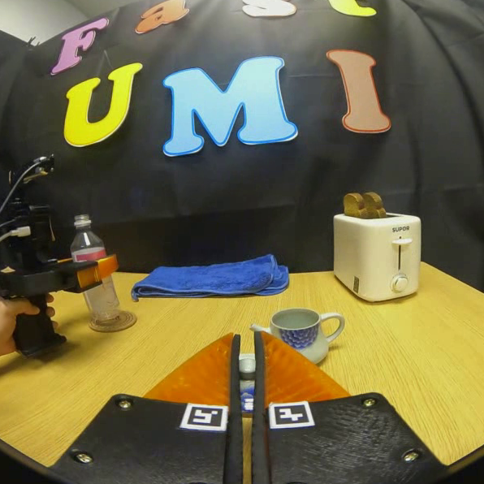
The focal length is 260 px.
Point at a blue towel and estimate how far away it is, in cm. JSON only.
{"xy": [252, 278], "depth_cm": 55.2}
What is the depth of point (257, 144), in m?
0.621
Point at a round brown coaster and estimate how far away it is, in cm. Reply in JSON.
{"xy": [122, 322], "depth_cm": 39.2}
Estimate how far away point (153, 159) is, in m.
0.648
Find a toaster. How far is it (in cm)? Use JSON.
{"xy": [374, 241], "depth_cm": 38.8}
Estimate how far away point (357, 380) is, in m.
0.211
